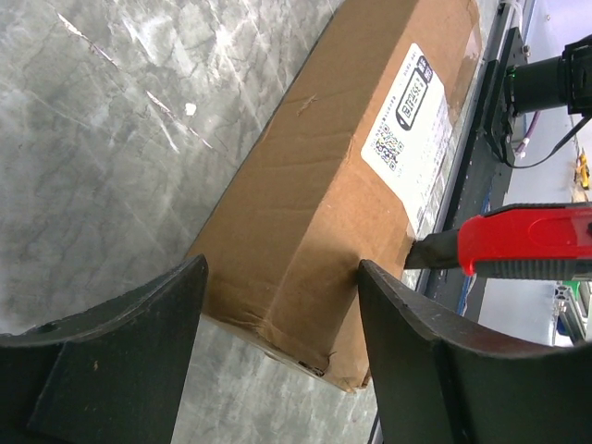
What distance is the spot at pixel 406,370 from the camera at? 85 millimeters
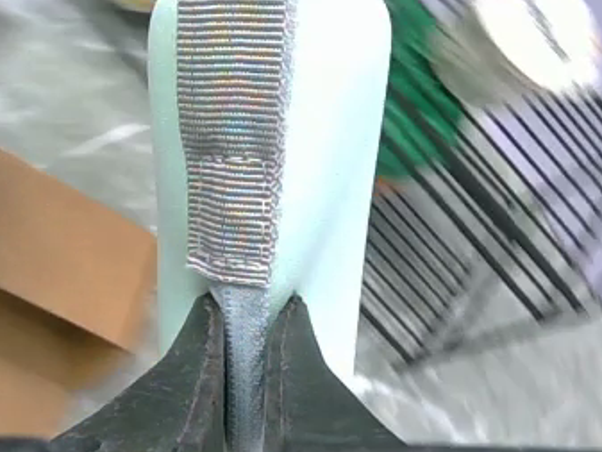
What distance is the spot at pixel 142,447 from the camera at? 73 millimeters
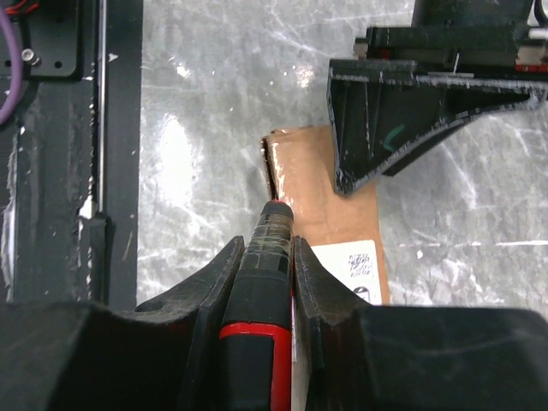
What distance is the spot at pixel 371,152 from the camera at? 196 millimeters
